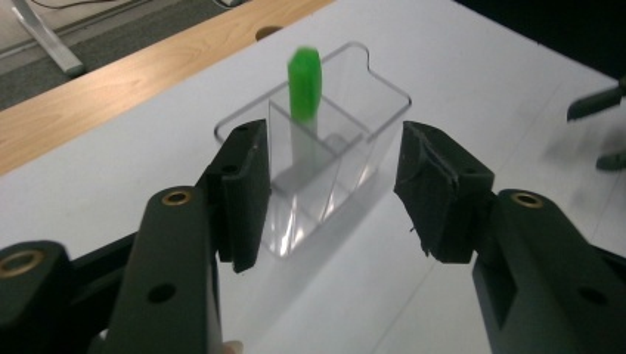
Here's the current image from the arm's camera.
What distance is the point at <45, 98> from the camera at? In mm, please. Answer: about 329mm
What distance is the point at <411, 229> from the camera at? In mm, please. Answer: about 267mm
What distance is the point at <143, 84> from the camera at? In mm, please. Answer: about 353mm
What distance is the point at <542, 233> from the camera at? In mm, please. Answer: about 66mm
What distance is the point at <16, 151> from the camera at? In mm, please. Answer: about 295mm
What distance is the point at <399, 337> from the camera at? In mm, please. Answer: about 221mm
